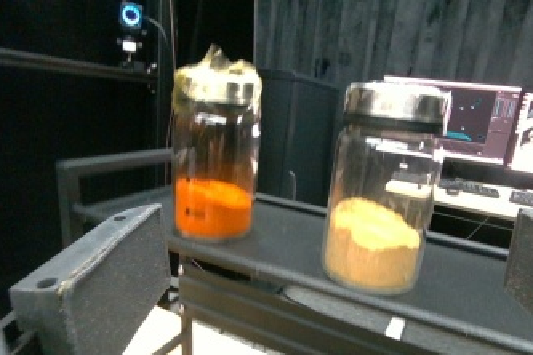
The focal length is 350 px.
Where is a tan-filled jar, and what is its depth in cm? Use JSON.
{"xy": [381, 192], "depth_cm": 16.6}
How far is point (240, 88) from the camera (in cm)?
20.8
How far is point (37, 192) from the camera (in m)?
1.04
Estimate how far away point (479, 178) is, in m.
1.61
